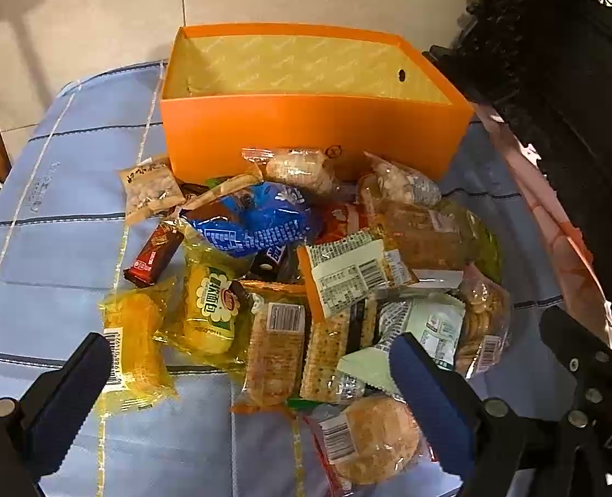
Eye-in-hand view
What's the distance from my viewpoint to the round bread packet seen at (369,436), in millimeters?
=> 216 millimeters
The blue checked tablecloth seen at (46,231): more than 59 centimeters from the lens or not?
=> no
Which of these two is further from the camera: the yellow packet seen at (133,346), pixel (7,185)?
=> pixel (7,185)
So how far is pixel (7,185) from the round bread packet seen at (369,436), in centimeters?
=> 50.3 centimeters
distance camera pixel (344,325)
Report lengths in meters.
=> 0.241 meters
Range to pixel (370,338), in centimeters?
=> 24.4 centimeters
